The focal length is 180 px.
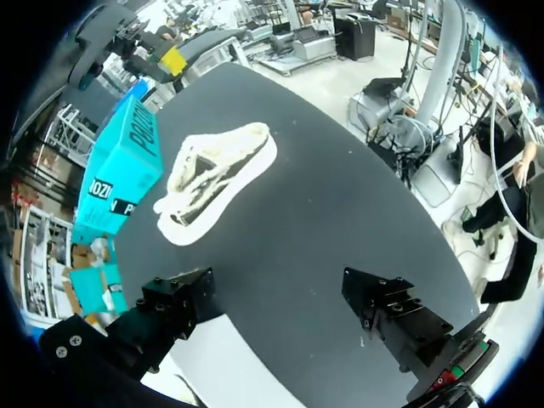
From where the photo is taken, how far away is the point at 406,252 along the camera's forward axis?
0.21 meters

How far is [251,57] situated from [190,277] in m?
2.71

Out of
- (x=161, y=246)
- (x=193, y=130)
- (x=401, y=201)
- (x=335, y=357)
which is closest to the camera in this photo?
(x=335, y=357)

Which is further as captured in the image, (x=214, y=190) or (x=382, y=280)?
(x=214, y=190)

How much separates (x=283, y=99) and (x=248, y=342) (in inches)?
18.99

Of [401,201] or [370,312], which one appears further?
[401,201]

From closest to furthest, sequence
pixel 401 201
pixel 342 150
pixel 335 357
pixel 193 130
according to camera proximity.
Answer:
pixel 335 357
pixel 401 201
pixel 342 150
pixel 193 130

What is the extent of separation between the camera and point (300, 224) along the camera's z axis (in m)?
0.26

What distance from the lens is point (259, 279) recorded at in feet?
0.83

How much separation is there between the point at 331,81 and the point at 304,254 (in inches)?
68.92

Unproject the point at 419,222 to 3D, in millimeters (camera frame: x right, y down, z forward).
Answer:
(221, 20, 215)

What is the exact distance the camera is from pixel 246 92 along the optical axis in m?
0.41

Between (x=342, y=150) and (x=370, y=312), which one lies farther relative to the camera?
(x=342, y=150)

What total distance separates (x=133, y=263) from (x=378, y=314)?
1.640 feet

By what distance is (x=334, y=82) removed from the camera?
4.326 ft

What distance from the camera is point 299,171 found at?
290mm

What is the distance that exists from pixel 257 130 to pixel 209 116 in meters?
0.21

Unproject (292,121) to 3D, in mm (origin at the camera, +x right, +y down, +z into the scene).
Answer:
(31, -177, 329)

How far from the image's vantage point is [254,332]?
227 millimetres

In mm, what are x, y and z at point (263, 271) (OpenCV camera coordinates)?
(-20, 92, 255)

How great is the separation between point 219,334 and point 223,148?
0.32m

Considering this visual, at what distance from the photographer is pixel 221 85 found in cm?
45.7

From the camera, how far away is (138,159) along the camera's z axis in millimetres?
303
